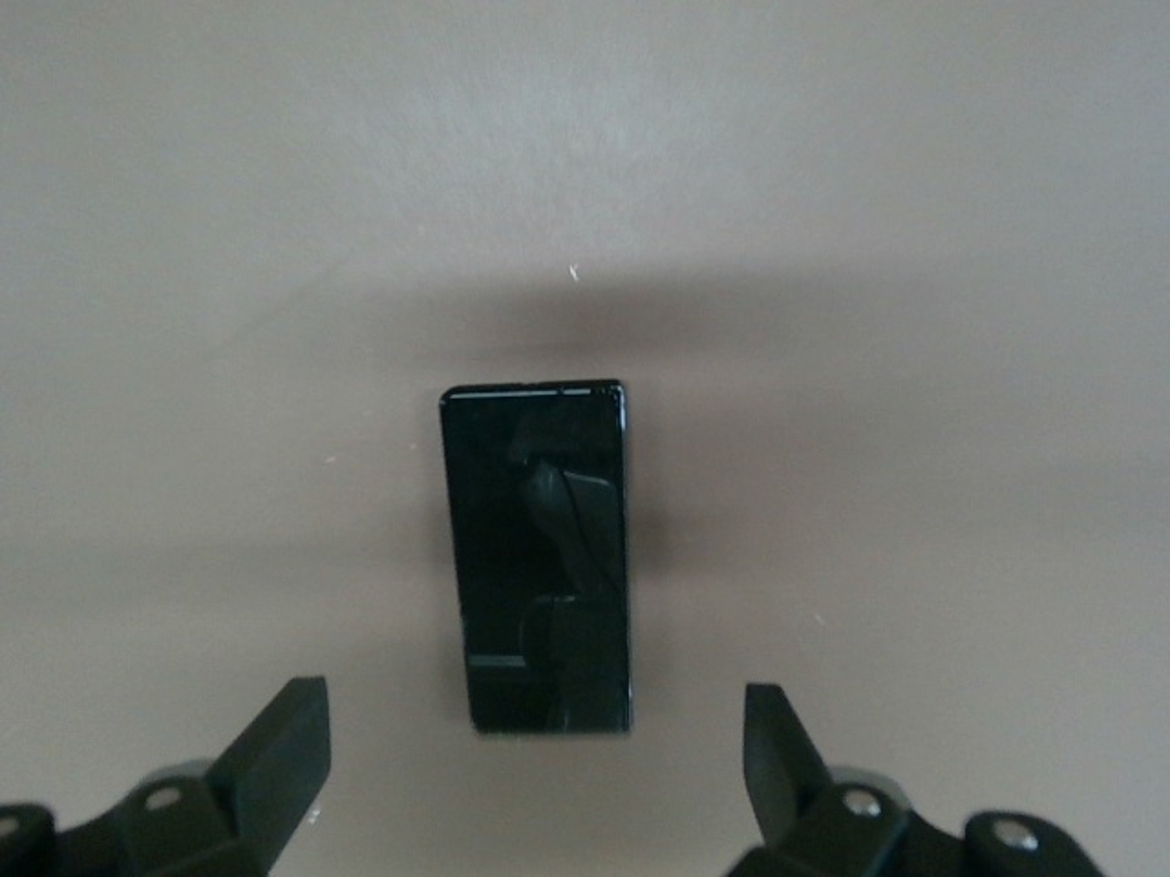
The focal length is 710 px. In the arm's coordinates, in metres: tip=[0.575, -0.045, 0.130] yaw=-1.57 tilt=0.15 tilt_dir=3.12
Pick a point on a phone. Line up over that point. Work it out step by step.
Phone: pixel (534, 452)
Spot straight below the gripper: (559, 518)
Offset right in the picture ≈ -0.008 m
Offset up in the picture ≈ 0.027 m
Picture right, in the arm's axes = (cos(yaw), sin(yaw)) = (cos(-1.57), sin(-1.57)) = (0.001, -1.000)
Picture up, in the arm's axes = (-sin(yaw), cos(yaw)) = (1.000, 0.001)
Move = offset right · picture right + offset up · picture up = -0.008 · (0.001, -1.000) + 0.027 · (1.000, 0.001) = (0.027, 0.008) m
New position = tip + move = (0.575, -0.045) + (0.027, 0.008) = (0.602, -0.037) m
Distance to move = √(0.027² + 0.008²) = 0.028 m
Lined up before the move (within 0.02 m)? 0.028 ≥ 0.02, so no
